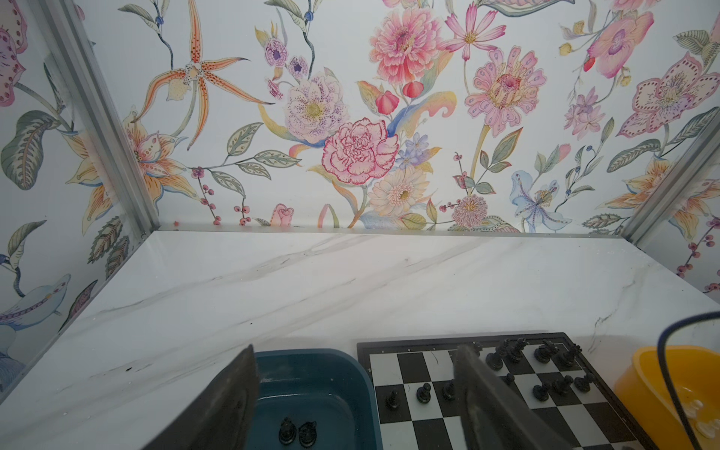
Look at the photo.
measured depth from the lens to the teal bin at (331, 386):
11.7 inches
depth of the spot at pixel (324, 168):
21.0 inches
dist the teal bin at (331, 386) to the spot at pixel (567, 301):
17.7 inches
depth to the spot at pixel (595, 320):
17.0 inches
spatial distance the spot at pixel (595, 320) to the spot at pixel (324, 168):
21.8 inches
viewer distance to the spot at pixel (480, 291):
18.1 inches
